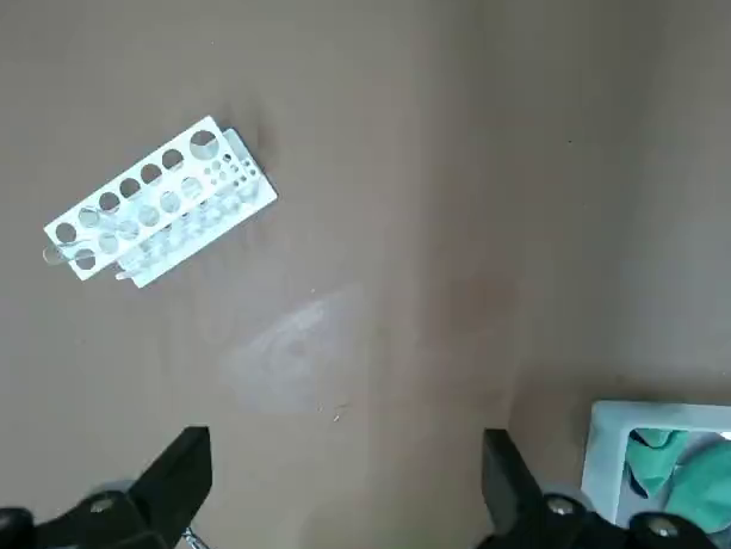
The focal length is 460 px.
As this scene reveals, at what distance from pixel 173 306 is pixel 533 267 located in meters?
0.479

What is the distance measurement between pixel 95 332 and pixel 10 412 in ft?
0.572

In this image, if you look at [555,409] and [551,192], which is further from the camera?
[555,409]

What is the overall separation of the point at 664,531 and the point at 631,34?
61.9 centimetres

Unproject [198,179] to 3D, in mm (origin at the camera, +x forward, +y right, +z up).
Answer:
(496, -177, 101)

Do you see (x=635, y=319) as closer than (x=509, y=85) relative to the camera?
No

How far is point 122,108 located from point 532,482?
61.9cm

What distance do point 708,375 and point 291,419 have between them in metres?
0.585

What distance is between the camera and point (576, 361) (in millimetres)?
624

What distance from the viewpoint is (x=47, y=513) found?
66.5cm

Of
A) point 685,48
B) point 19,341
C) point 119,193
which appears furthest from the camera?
point 19,341

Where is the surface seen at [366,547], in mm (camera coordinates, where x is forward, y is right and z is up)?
(673, 2, -405)

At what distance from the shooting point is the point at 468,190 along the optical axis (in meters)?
0.589

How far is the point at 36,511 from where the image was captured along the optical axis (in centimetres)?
66.5

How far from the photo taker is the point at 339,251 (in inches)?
23.74

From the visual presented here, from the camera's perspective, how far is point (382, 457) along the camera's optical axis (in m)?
0.649

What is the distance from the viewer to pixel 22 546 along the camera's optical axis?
11.6cm

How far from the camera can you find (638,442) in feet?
1.950

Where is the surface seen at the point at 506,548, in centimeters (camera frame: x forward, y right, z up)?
(11.6, 3.6, -7.0)

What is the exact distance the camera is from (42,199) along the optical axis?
595 millimetres

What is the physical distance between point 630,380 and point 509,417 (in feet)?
0.571

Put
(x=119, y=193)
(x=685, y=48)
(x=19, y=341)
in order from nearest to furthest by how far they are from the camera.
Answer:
(x=119, y=193) < (x=685, y=48) < (x=19, y=341)
